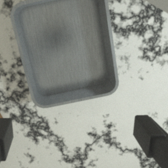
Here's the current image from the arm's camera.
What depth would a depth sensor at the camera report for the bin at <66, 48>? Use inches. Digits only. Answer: 18.1
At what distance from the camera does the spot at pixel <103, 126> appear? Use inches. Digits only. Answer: 20.7
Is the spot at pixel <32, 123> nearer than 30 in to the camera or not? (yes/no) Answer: Yes
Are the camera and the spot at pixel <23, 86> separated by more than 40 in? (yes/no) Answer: No
